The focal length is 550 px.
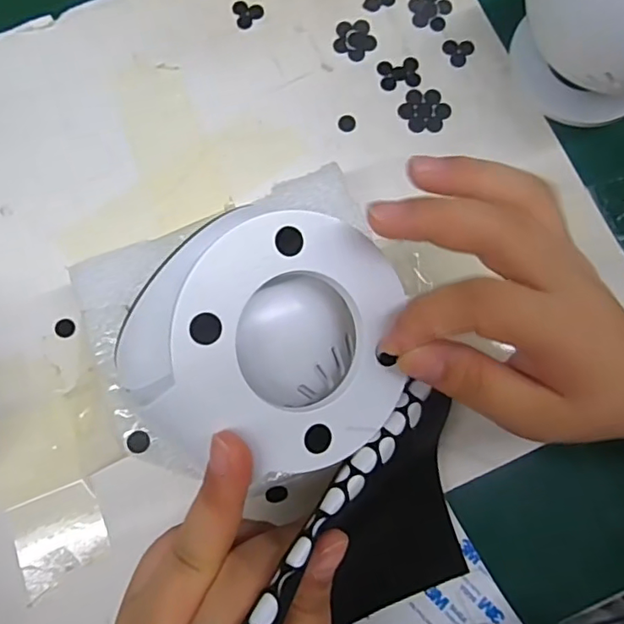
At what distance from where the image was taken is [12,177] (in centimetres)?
31.8

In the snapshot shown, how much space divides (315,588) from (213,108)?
26.4 centimetres

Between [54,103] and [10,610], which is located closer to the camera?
[10,610]

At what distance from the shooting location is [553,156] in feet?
1.071

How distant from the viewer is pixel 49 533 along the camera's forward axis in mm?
278

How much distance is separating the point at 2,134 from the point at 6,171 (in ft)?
0.074

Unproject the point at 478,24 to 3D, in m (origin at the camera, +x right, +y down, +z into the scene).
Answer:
(0.104, -0.180, 0.344)

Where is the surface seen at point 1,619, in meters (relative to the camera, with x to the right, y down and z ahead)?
(-0.152, 0.150, 0.270)

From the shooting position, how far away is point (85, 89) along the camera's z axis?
0.330m

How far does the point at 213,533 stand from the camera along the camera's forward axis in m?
0.171

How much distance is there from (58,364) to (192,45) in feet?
0.671

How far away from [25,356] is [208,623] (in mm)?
192

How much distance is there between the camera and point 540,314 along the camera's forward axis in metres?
0.174

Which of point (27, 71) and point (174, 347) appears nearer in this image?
point (174, 347)

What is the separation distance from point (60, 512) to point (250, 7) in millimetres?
311

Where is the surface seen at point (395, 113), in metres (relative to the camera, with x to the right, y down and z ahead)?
(0.050, -0.119, 0.331)

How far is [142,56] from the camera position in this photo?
1.095 feet

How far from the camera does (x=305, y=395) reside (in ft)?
0.668

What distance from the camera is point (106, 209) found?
317mm

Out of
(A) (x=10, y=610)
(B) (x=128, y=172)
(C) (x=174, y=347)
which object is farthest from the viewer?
(B) (x=128, y=172)

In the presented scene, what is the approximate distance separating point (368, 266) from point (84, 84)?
0.238 m

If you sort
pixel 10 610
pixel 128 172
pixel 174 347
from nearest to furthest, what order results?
pixel 174 347
pixel 10 610
pixel 128 172

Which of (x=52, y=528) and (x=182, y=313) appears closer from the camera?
(x=182, y=313)
